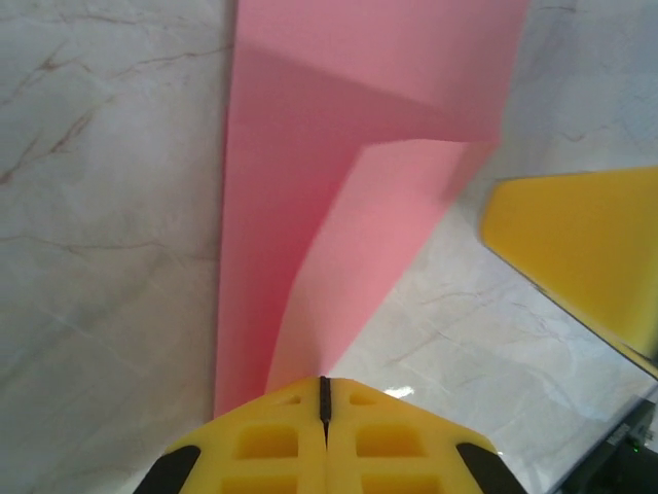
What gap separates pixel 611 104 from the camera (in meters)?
0.19

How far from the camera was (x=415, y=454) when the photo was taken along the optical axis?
2.65 inches

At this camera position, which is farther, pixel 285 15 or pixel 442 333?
pixel 442 333

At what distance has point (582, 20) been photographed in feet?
0.51

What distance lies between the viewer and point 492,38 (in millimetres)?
126

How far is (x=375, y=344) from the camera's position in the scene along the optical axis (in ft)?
0.41

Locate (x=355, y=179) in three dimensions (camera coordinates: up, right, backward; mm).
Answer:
(18, 8, -106)

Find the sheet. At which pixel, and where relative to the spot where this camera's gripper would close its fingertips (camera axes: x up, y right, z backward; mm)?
(308, 185), offset (50, -4, -4)

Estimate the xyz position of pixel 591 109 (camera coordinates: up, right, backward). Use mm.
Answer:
(62, 121, -180)

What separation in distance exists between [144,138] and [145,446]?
6.4 centimetres

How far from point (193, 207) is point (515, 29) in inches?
4.77

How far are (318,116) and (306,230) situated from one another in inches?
1.06

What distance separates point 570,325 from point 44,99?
259mm

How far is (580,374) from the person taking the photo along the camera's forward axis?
26.5 cm

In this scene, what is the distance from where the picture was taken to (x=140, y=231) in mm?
75

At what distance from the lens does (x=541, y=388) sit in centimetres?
22.6

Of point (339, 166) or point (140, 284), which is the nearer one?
point (140, 284)

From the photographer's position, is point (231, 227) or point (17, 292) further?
point (231, 227)
